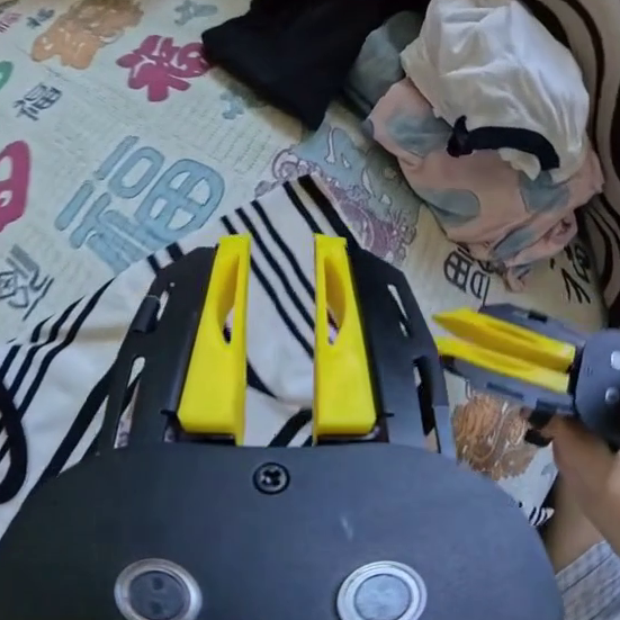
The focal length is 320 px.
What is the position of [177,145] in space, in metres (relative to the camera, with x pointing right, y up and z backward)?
(-0.151, 0.180, -0.302)

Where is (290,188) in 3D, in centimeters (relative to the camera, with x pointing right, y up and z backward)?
(-2.0, 13.0, -32.4)

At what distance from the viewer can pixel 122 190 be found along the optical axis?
28.5 centimetres

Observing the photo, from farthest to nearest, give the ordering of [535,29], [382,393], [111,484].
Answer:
[535,29]
[382,393]
[111,484]

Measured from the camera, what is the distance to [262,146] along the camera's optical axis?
322 mm

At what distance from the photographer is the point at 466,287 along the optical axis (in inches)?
14.19

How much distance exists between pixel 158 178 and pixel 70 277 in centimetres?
14.3

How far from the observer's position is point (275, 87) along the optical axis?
299 millimetres

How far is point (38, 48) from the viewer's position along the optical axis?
10.44 inches

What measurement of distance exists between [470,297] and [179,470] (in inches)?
14.85

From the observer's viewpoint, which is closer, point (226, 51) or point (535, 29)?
point (535, 29)

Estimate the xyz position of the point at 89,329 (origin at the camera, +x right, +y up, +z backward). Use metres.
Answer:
(-0.212, -0.030, -0.265)

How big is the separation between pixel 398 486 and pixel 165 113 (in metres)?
0.409

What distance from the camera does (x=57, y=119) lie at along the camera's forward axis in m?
0.270

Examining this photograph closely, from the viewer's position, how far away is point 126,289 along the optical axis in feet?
0.910

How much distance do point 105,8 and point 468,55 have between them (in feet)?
1.915

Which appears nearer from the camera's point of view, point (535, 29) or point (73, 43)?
point (535, 29)

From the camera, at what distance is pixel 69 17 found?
278mm

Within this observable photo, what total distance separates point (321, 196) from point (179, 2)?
435mm

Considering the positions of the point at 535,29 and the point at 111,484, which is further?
the point at 535,29

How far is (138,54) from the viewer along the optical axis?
11.89 inches

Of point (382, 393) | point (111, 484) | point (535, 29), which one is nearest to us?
point (111, 484)

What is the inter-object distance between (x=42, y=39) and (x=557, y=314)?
0.935 meters
